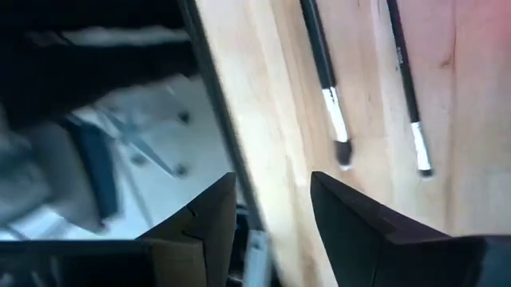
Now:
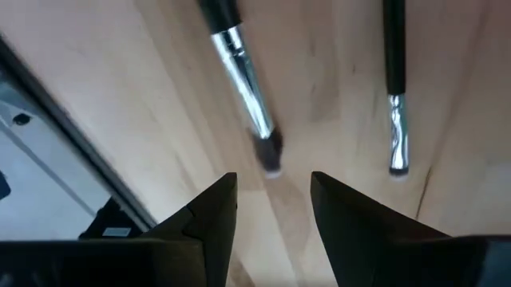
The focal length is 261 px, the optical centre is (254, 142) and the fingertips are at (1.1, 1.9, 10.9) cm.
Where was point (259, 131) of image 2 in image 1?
[340, 138]
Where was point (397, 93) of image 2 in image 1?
[415, 121]
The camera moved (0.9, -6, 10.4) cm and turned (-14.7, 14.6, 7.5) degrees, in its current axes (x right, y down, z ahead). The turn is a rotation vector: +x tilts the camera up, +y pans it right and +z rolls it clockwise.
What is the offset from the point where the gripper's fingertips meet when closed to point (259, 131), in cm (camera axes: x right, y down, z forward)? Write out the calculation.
In image 1: (340, 138)
Lens distortion: small
Corrected for the turn = (340, 138) rotated by (14.7, -14.6, -7.5) degrees = (267, 64)
Shift in y = 64 − 131 = -67 px
Pixels from centre = 64 − 142 = -78 px
Depth = (focal length × move down − pixels from centre × move ahead) ÷ shift = (261 × (-6) − (-78) × 10.4) ÷ (-67) = (-1566 − (-811.2)) ÷ (-67) = -754.8 ÷ (-67) = 11.3 cm
Right of the camera = (x − centre x) × depth ÷ focal length = (259 − 254) × 11.3 ÷ 261 = 0.2 cm
Down from the camera = (y − centre y) × depth ÷ focal length = (131 − 142) × 11.3 ÷ 261 = -0.5 cm
Offset = (right, down, depth) − fingertips = (0.2, -0.5, 11.3) − (1.1, 1.9, 10.9) = (-0.9, -2.4, 0.4) cm
If I closed now, would that point be between the fingertips? no
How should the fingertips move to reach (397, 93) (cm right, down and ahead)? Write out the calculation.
In image 1: (415, 121)
Lens distortion: small
Corrected for the turn = (415, 121) rotated by (14.7, -14.6, -7.5) degrees = (333, 41)
Shift in x = 333 − 397 = -64 px
Pixels from centre = 333 − 254 = 79 px
Depth = (focal length × move right − pixels from centre × move ahead) ÷ shift = (261 × 0.9 − 79 × 10.4) ÷ (-64) = (234.9 − 821.6) ÷ (-64) = -586.7 ÷ (-64) = 9.2 cm
Right of the camera = (x − centre x) × depth ÷ focal length = (397 − 254) × 9.2 ÷ 261 = 5.0 cm
Down from the camera = (y − centre y) × depth ÷ focal length = (93 − 142) × 9.2 ÷ 261 = -1.7 cm
Offset = (right, down, depth) − fingertips = (5.0, -1.7, 9.2) − (1.1, 1.9, 10.9) = (3.9, -3.6, -1.7) cm
If I closed now, would that point be between the fingertips? no
